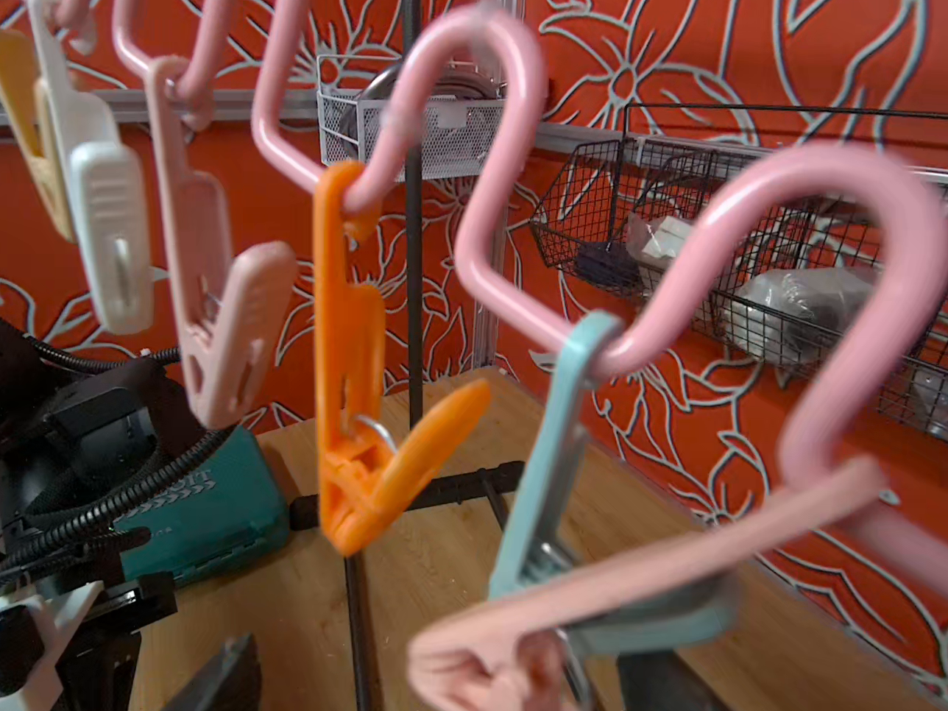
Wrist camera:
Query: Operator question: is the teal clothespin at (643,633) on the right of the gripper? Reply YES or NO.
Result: YES
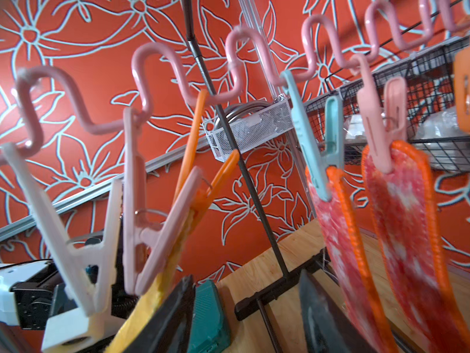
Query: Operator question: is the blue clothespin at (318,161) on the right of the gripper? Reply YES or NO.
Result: YES
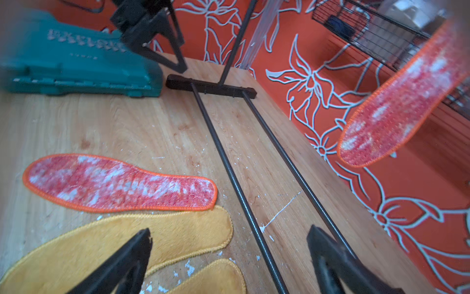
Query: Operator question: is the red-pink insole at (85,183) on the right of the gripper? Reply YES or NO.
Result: NO
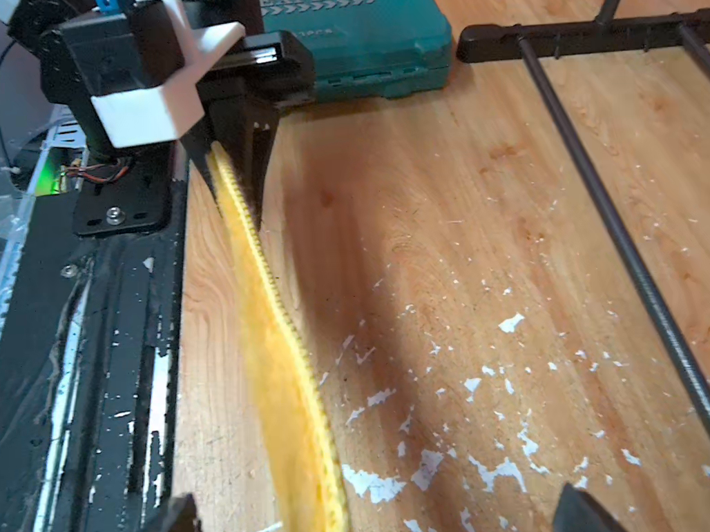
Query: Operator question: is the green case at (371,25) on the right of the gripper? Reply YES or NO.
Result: NO
